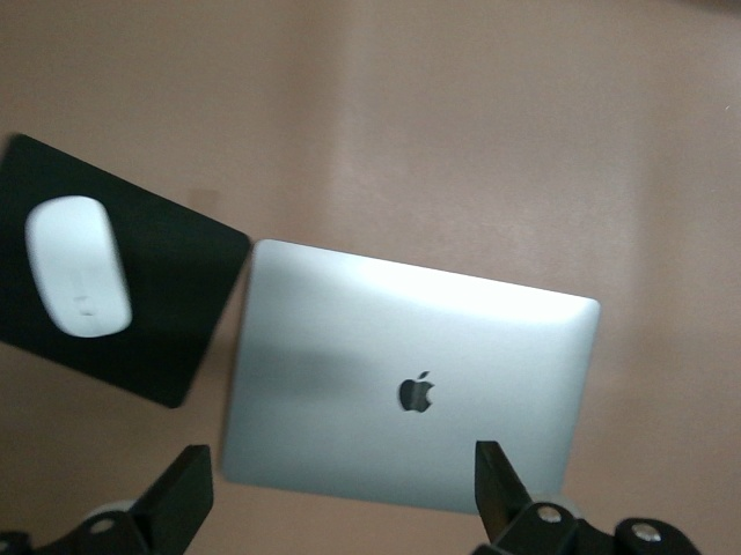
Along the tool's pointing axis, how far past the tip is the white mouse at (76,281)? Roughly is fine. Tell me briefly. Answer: The white mouse at (76,281) is 18 centimeters ahead.
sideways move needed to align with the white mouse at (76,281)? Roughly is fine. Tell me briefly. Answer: It comes to 22 centimeters left.
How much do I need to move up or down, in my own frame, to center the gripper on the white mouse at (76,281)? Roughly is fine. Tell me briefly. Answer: 5 centimeters up relative to the gripper axis.
